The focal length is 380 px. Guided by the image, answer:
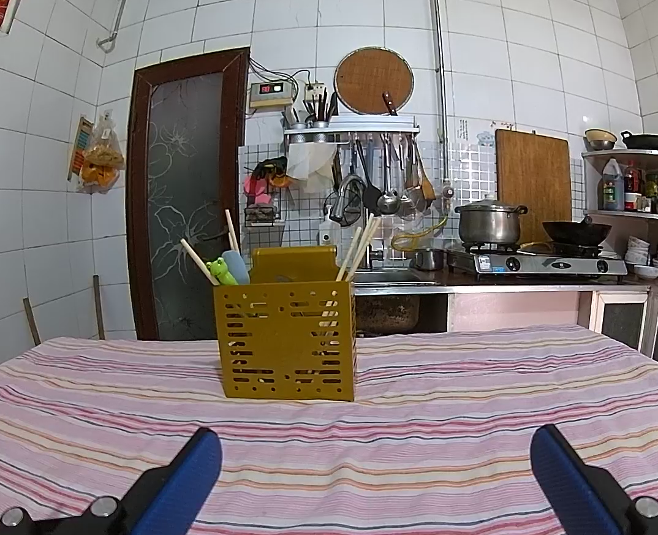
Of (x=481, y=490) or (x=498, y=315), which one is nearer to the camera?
(x=481, y=490)

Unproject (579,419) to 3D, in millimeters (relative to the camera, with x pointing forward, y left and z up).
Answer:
(278, -236, -139)

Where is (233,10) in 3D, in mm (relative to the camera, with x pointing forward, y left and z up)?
(1646, 553, 1394)

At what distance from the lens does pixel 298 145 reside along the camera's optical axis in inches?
61.31

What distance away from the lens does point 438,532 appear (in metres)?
0.181

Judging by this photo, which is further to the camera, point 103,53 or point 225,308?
point 103,53

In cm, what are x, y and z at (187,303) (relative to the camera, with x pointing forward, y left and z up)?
(182.3, 72.5, -16.6)

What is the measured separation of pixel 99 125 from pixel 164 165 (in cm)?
49.2

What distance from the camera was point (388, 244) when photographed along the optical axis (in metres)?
1.679

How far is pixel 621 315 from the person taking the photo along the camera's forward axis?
3.787 ft

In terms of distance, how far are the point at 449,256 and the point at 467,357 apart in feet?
3.838

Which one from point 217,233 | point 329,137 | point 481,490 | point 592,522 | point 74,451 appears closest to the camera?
point 592,522

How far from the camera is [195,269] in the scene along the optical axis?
5.911ft

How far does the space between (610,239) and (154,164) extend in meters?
2.445

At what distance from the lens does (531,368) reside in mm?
419

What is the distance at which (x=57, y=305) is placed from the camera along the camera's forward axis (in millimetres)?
1455

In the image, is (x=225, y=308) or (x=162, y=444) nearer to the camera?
(x=162, y=444)

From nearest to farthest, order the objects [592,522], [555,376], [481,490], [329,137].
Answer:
1. [592,522]
2. [481,490]
3. [555,376]
4. [329,137]

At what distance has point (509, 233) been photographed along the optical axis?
1.303 meters

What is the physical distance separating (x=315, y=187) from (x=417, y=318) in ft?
2.330

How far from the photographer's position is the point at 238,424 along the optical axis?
0.339m

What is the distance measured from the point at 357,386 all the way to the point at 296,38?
71.08 inches

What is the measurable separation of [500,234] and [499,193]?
49.0 cm
